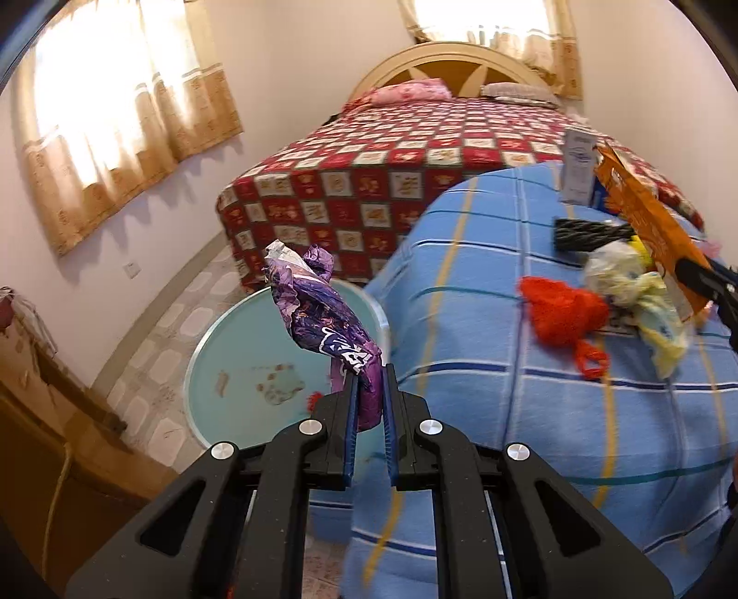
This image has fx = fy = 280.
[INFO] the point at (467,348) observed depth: 21 cm
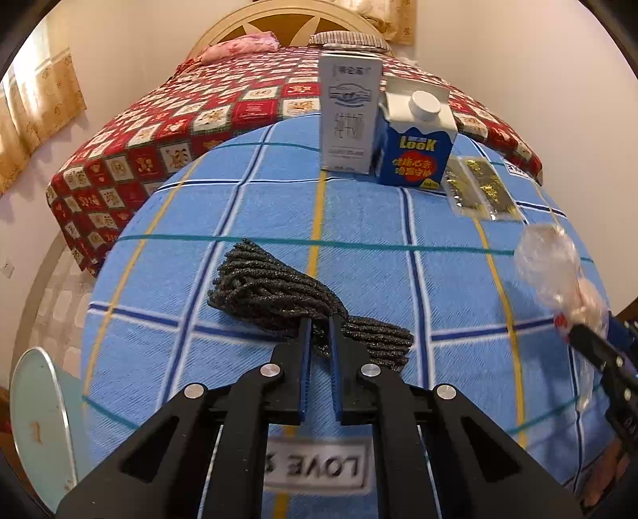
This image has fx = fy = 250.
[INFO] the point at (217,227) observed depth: 20 cm
